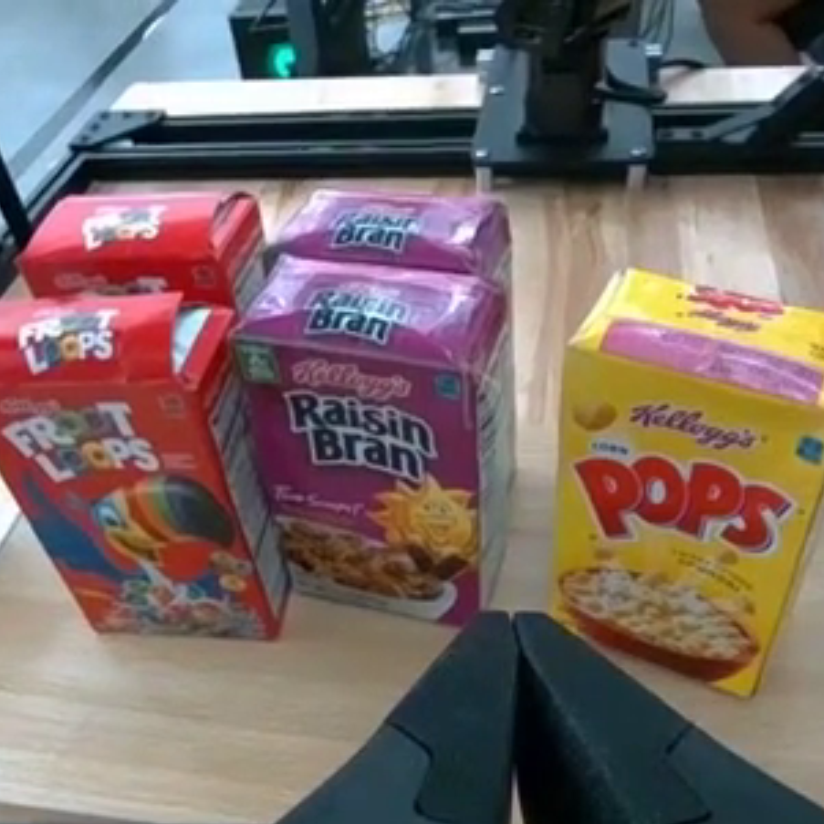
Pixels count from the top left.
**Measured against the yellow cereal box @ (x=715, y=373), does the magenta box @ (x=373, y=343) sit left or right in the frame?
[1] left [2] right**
1

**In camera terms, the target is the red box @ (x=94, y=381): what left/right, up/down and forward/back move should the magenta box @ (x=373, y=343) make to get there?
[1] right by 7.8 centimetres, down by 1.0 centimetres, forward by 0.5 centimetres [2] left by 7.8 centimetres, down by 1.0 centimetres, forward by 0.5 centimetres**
2

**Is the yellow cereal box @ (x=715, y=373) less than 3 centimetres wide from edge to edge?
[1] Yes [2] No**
2

